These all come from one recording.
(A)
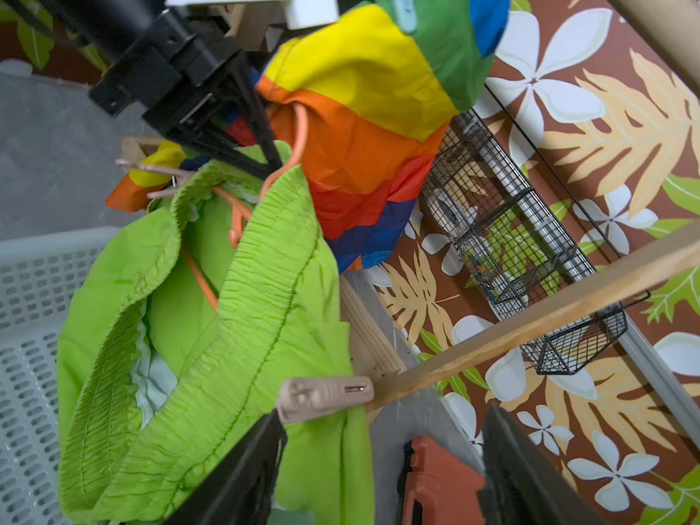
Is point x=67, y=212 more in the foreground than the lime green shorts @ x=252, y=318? nope
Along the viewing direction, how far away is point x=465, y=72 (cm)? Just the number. 24.5
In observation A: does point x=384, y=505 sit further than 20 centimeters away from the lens yep
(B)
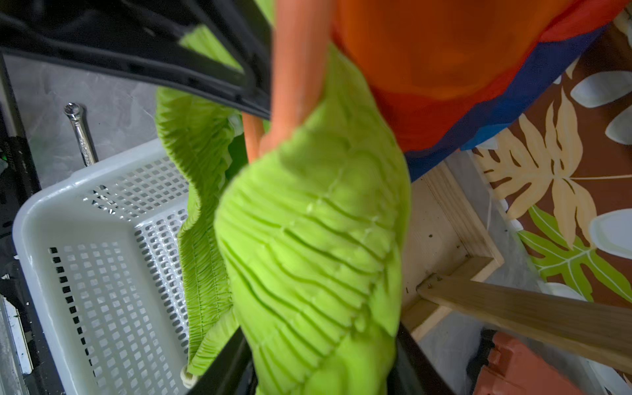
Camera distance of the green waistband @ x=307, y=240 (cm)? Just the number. 5.7
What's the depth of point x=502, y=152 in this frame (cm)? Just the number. 44.2
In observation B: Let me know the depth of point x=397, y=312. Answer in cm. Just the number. 6.4
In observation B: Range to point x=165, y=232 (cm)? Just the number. 33.1
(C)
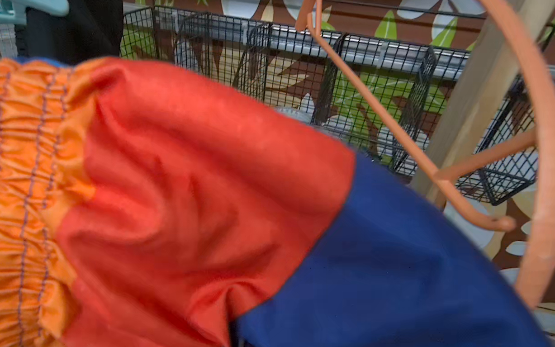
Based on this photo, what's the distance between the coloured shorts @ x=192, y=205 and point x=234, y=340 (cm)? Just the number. 4.1
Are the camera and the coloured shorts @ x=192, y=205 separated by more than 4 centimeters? yep
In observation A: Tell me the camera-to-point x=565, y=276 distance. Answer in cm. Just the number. 48.6
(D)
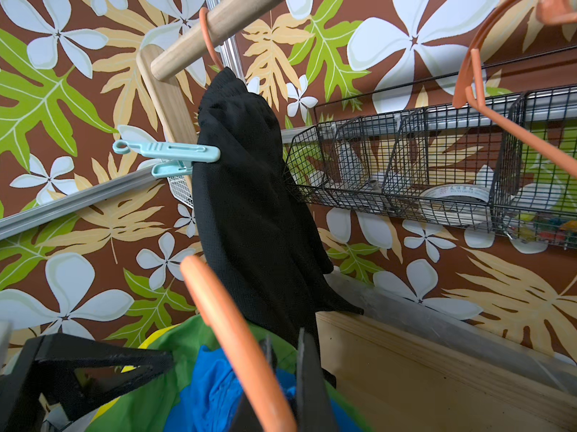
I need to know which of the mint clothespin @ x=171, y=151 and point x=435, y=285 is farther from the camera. point x=435, y=285
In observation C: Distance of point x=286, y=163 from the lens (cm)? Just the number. 7.3
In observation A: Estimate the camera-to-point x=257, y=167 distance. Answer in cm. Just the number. 23.1
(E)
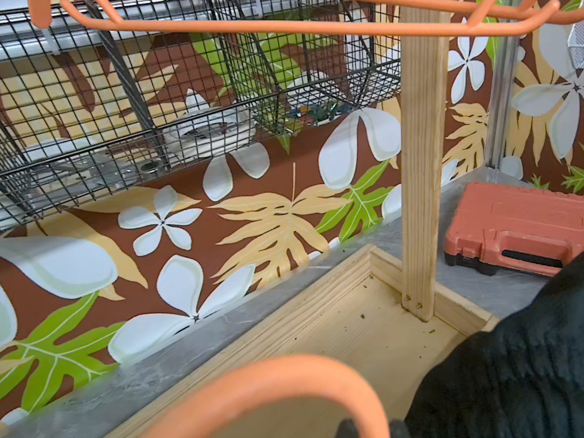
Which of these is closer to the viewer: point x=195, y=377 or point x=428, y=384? point x=428, y=384
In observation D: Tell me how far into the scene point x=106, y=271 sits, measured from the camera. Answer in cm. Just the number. 54.4
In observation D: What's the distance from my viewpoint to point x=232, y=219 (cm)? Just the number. 20.6
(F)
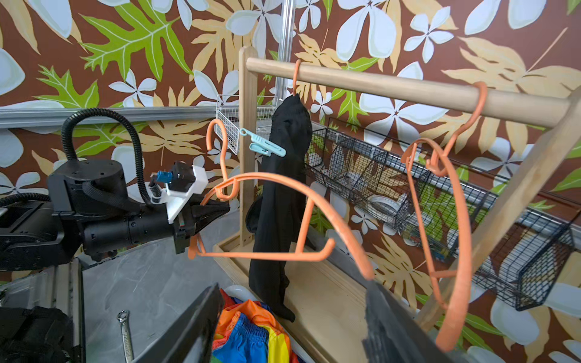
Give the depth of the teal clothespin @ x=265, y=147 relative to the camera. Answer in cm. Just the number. 32.2
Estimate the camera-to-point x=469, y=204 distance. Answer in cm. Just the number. 45.8
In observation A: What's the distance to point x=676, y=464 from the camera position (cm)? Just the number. 43.9
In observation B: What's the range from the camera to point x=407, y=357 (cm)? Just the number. 6.0
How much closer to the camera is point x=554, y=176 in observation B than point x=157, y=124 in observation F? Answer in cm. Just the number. 22.8
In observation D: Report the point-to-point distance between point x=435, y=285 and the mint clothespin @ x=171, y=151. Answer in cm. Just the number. 58.8
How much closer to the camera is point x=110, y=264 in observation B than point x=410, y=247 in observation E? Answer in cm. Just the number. 18.5
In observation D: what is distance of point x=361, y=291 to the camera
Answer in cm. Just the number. 64.8
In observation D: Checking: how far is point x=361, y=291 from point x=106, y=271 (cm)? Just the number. 63.2
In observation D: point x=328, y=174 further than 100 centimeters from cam nope
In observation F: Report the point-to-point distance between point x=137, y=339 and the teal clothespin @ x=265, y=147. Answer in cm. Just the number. 52.3
